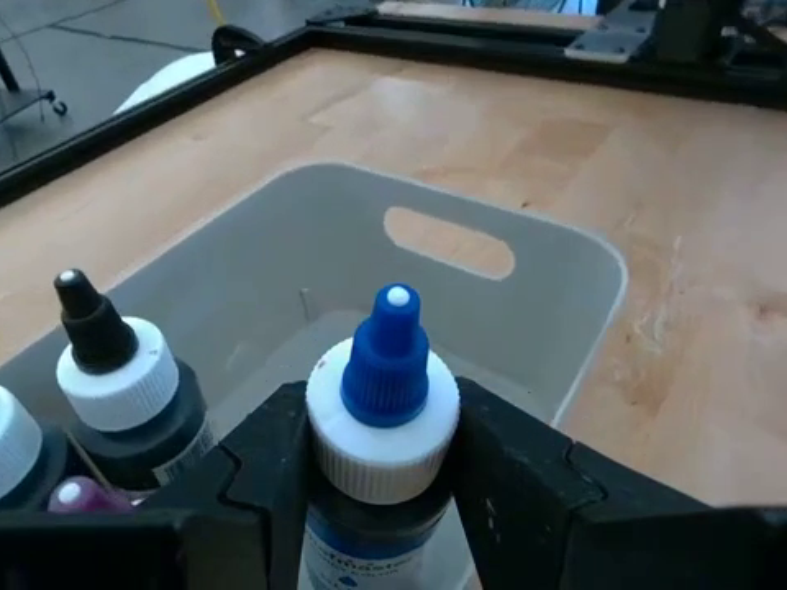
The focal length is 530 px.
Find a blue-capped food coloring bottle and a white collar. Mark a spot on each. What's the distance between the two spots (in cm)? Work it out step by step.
Blue-capped food coloring bottle: pixel (386, 385), depth ~ 8.3 cm
White collar: pixel (371, 461), depth ~ 8.5 cm
Offset across the image ~ 1.3 cm
Depth offset = 8.5 - 8.3 = 0.2 cm
Distance = sqrt(offset across the image**2 + depth offset**2) = sqrt(1.3**2 + 0.2**2) = 1.3 cm
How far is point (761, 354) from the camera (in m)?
0.22
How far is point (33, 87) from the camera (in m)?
3.24
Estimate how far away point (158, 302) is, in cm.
20.2
